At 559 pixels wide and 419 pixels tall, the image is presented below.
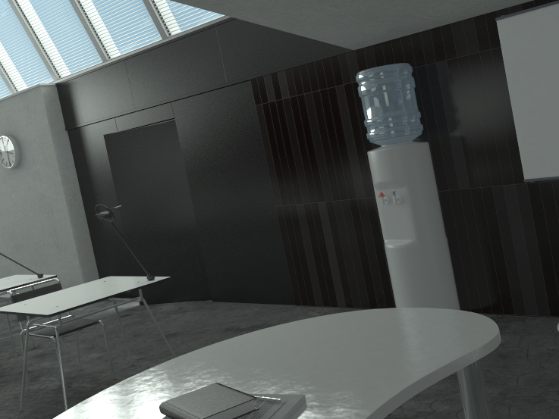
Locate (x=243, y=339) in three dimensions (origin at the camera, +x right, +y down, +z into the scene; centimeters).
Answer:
(-12, 43, 222)

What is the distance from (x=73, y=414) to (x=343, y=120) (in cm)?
376

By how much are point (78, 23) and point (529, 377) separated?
5.49 meters

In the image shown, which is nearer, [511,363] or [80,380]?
[511,363]

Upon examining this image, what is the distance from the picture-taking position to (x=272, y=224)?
587 cm

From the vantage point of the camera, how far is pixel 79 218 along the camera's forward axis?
767 cm

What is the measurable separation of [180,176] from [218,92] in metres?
1.03

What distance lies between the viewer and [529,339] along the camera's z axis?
409cm

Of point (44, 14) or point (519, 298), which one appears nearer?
point (519, 298)

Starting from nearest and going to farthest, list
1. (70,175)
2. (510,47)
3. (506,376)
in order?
(506,376) → (510,47) → (70,175)

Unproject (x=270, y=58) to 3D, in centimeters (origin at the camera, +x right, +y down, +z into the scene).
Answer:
(-8, -124, 551)

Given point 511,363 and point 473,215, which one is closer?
point 511,363

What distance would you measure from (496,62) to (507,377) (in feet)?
6.50

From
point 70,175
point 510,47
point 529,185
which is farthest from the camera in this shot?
point 70,175

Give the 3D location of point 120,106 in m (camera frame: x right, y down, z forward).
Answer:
(-1.64, -1.07, 6.89)

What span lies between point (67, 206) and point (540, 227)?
204 inches

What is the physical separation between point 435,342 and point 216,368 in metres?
0.62

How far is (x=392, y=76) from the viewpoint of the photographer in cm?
438

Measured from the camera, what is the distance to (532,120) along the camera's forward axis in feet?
12.7

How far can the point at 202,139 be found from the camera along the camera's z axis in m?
6.22

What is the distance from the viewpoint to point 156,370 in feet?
6.64

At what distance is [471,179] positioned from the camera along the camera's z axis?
4591 millimetres

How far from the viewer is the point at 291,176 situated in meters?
5.59
